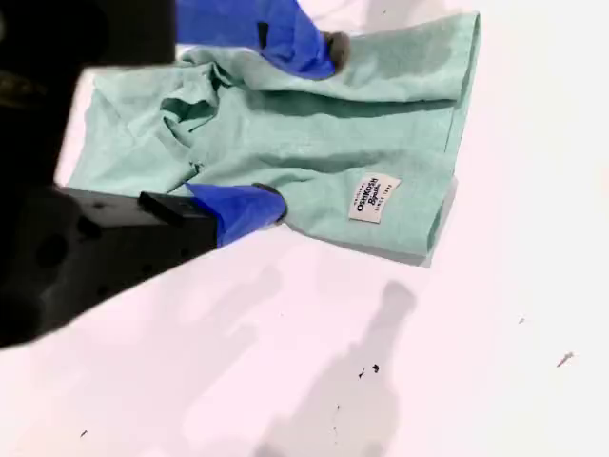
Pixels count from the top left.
> Camera-to-pixel (586,217) range?
roughly 12.6 cm
> Camera-to-pixel (485,387) range?
roughly 12.9 cm
> Camera-to-pixel (334,244) range?
roughly 17.3 cm
